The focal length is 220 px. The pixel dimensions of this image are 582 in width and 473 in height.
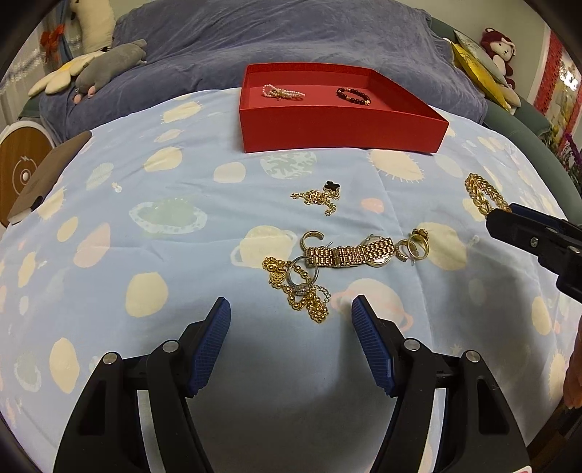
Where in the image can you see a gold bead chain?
(291, 287)

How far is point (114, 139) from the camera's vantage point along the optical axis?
0.803 feet

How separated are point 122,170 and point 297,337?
0.254 m

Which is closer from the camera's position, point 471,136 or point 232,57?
point 471,136

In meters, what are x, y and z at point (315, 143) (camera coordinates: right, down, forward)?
(0.023, -0.103, 0.213)

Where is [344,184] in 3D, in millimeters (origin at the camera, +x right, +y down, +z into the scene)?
(45, -52, 188)

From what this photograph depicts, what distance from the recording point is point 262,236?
0.154m

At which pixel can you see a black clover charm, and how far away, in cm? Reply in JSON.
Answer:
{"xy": [331, 185], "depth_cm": 18.6}

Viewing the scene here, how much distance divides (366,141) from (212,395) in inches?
10.15

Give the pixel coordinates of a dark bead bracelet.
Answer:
(353, 95)

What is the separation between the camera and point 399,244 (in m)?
0.155

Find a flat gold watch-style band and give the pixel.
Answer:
(349, 253)

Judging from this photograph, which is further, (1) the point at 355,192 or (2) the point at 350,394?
(1) the point at 355,192

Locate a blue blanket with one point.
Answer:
[291, 40]

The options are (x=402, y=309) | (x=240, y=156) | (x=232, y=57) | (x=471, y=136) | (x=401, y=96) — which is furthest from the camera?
(x=232, y=57)

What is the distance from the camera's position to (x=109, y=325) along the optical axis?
107 mm

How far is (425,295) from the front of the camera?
13.3cm

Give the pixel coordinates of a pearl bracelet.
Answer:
(281, 92)

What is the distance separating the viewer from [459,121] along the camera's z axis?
13.81 inches

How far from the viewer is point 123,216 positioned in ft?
0.519

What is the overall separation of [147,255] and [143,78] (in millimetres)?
885

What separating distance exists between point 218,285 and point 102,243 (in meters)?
0.120

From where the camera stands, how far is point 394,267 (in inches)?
5.69
